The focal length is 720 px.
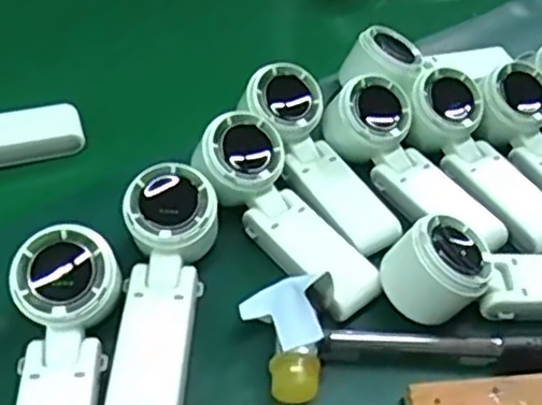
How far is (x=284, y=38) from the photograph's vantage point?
1.161m

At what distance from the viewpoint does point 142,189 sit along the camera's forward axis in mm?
460

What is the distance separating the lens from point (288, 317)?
43.5 centimetres

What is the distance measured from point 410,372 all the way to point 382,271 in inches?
2.54

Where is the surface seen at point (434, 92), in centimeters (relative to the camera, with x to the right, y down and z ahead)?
(12.9, -8.6, 55.5)

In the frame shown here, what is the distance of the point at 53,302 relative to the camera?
41.4cm

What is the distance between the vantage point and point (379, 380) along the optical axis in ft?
1.445

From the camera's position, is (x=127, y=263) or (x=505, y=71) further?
(x=505, y=71)

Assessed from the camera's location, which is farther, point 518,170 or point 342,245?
point 518,170

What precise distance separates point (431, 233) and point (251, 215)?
125 millimetres

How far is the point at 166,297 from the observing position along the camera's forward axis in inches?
17.47

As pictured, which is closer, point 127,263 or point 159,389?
point 159,389

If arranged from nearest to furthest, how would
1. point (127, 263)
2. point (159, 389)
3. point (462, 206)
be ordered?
1. point (159, 389)
2. point (127, 263)
3. point (462, 206)

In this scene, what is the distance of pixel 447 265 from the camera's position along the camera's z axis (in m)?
0.429

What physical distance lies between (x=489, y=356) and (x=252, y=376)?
146 millimetres

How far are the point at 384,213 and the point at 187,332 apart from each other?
166mm

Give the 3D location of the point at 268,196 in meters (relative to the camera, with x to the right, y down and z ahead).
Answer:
(-0.002, -0.005, 0.504)

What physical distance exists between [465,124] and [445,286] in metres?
0.161

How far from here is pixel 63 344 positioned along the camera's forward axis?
0.422m

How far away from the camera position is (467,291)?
42.8 cm

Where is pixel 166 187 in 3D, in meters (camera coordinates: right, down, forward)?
(-0.067, -0.010, 0.461)

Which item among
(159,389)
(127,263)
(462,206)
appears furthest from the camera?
(462,206)

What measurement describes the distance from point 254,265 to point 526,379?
0.187 meters
